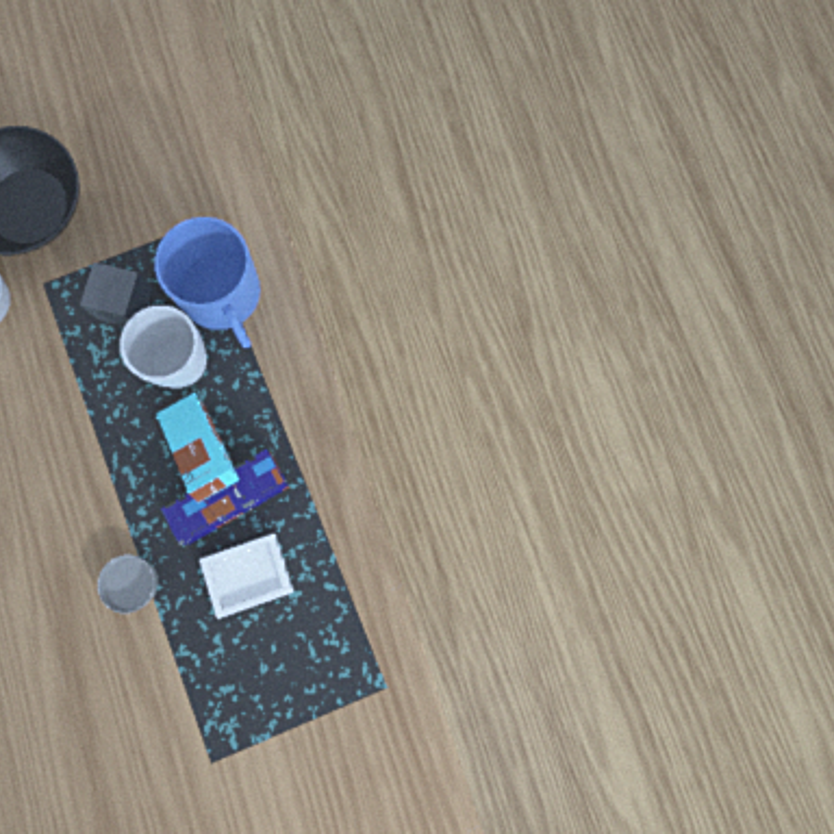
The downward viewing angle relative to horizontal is 80 degrees.
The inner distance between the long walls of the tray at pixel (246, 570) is 5.0 centimeters.
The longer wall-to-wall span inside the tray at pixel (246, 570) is 6.8 centimeters.
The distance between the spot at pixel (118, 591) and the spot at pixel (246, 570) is 14.1 centimeters.
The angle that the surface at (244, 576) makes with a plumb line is 90 degrees.
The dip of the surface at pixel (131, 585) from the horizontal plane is 0 degrees.
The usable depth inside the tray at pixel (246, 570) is 0.8 centimeters.
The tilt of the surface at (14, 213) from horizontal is 0 degrees.
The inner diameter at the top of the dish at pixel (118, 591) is 5.8 centimeters.
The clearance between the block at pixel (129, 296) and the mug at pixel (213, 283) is 3.2 centimeters.
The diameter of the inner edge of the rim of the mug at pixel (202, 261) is 9.2 centimeters.
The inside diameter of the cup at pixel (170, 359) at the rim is 7.3 centimeters.
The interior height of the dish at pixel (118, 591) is 1.5 centimeters.
